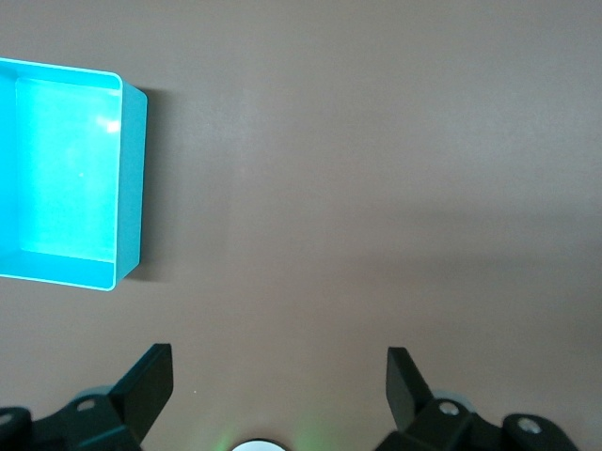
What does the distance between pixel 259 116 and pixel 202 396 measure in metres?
0.54

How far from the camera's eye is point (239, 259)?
25.61 inches

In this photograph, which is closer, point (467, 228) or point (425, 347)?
point (467, 228)

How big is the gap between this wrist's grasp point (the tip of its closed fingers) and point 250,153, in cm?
49.7

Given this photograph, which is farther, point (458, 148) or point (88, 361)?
point (88, 361)

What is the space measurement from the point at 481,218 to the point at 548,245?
0.431 feet

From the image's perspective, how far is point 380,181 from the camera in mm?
620

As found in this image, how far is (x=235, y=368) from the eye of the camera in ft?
2.26

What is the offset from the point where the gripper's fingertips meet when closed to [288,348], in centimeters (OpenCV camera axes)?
(-1.9, 15.9, 51.5)

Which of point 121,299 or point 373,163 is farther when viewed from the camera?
point 121,299

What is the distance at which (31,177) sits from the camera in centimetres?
62.9

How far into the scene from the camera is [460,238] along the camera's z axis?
0.63m

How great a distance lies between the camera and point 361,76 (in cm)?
58.9

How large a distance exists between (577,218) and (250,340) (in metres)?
0.62

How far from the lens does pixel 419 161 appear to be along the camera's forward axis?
612mm

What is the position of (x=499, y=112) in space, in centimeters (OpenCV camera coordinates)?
(32.0, -19.3, 59.4)

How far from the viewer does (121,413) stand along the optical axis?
0.11 m

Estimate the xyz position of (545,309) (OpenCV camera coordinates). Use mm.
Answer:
(436, 145, 653)

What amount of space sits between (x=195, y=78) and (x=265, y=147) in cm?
15.9

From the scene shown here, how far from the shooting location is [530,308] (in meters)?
0.65

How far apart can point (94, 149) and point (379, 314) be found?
57.6cm

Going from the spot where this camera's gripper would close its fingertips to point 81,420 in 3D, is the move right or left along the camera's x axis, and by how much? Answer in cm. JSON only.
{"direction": "left", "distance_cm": 5.0}

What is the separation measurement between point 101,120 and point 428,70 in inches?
21.59

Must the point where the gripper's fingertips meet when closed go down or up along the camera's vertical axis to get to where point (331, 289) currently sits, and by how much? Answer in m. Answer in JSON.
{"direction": "down", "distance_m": 0.046}

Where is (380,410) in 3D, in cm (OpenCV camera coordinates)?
(14.7, 34.8, 69.8)
